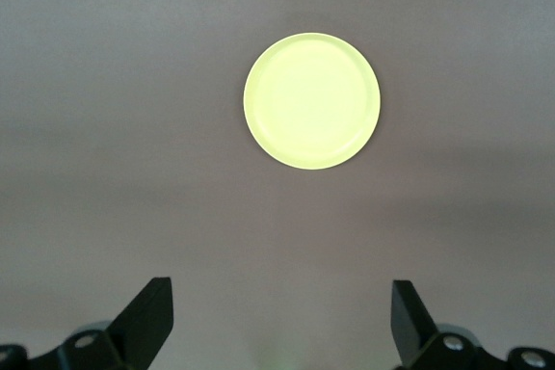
Prompt: What's the image-vertical offset of the yellow plate located at (x=311, y=90) from the gripper's line in the wrist camera? Tell me briefly.
Response: 0.106 m up in the tool frame.

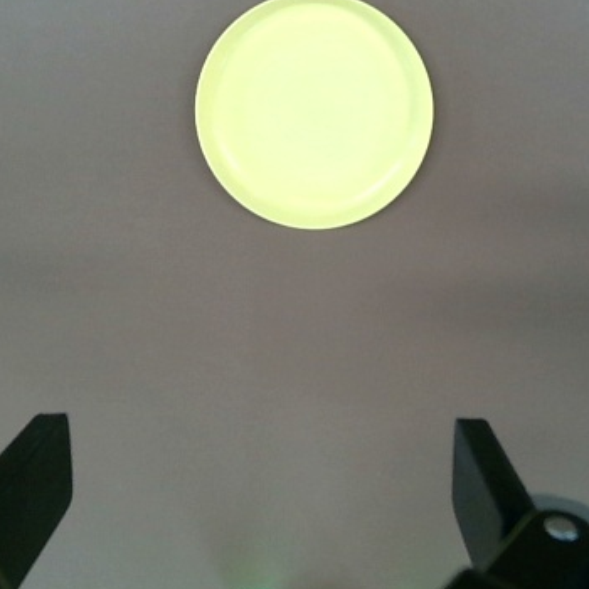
Prompt: What's the image-vertical offset of the yellow plate located at (x=313, y=93) from the gripper's line in the wrist camera? Tell me briefly.
Response: 0.101 m up in the tool frame.

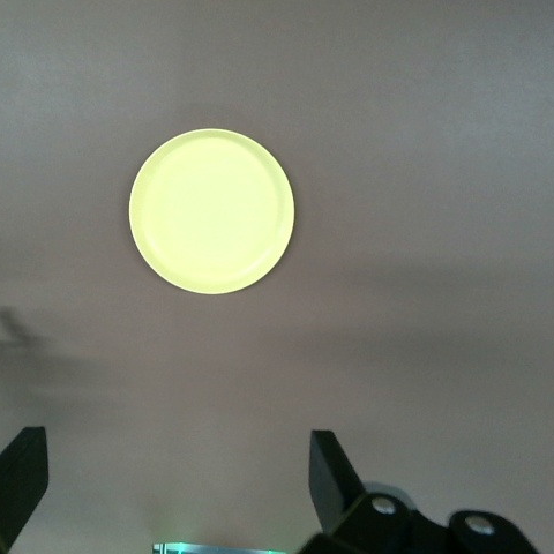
Prompt: What's the image-vertical offset of the yellow plate located at (x=211, y=212) from the gripper's line in the wrist camera? Tell me briefly.
Response: 0.094 m up in the tool frame.

